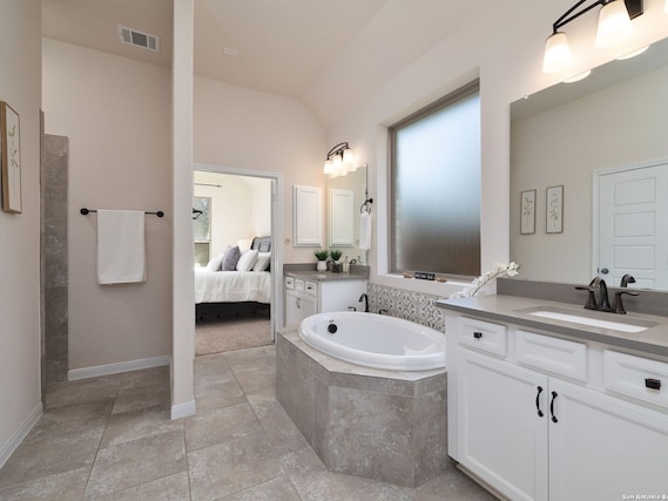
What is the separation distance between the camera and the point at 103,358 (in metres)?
3.09

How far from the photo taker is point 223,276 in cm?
478

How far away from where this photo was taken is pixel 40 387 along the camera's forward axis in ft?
7.65

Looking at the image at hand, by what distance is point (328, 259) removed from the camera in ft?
13.0

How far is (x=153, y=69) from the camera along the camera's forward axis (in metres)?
3.30

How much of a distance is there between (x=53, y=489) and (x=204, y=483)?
696 millimetres

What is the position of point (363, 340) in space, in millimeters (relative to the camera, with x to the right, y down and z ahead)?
(257, 777, 2798)

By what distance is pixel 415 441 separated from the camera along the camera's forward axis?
5.06ft

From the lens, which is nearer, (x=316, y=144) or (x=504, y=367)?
(x=504, y=367)

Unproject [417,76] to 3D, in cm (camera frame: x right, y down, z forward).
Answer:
(70, -145, 269)

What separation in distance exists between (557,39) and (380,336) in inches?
86.9

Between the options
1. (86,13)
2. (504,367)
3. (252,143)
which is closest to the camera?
(504,367)

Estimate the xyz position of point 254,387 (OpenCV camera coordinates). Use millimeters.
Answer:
(-650, 1128, 2712)

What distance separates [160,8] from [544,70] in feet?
8.98

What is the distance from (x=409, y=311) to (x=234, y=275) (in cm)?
294

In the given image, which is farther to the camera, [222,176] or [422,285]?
[222,176]

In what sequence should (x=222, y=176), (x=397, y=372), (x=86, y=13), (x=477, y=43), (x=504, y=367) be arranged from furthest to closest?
(x=222, y=176) > (x=86, y=13) > (x=477, y=43) > (x=397, y=372) > (x=504, y=367)

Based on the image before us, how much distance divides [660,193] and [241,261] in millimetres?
4926

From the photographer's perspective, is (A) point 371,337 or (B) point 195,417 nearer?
(B) point 195,417

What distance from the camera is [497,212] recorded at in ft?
6.70

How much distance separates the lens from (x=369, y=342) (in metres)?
2.77

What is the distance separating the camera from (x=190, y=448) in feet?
6.23

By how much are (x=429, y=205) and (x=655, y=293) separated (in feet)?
5.66
